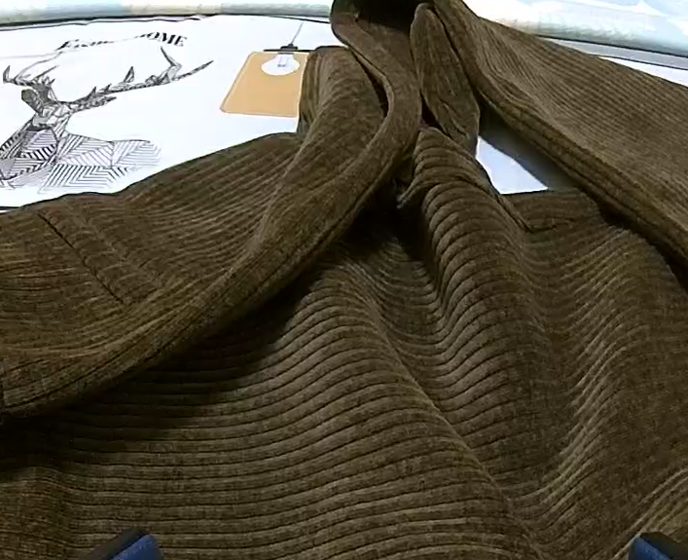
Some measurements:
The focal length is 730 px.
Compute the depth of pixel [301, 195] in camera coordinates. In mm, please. 351 millimetres.
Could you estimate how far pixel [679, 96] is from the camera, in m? 0.530 metres.
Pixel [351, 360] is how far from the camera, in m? 0.301 metres.
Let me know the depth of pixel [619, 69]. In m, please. 0.565 metres.
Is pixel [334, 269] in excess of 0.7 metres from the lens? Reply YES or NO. NO.
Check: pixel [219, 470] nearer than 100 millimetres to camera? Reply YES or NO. NO.
